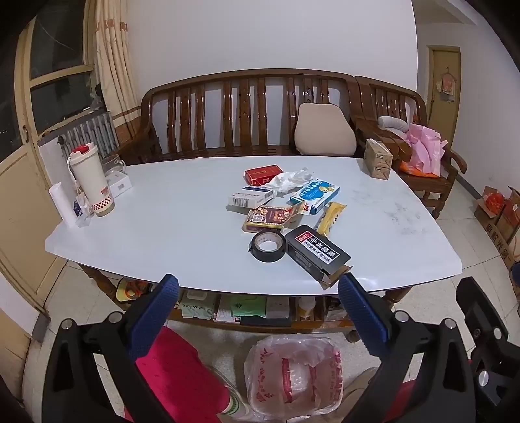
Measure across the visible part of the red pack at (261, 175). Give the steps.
Actual size ≈ 9.2 cm
Edges: (245, 179), (282, 172)
Size in the image = √((282 − 245)² + (179 − 172)²) = 38 px
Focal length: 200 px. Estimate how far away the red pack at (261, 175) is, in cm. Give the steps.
Distance from the camera = focal length × actual size ÷ size in the image = 200 × 9.2 ÷ 38 = 48.4 cm
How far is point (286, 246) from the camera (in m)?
0.31
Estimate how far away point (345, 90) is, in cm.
114.6
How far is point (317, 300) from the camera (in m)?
0.56
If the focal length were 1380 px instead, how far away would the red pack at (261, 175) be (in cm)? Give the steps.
Distance from the camera = focal length × actual size ÷ size in the image = 1380 × 9.2 ÷ 38 = 334.1 cm
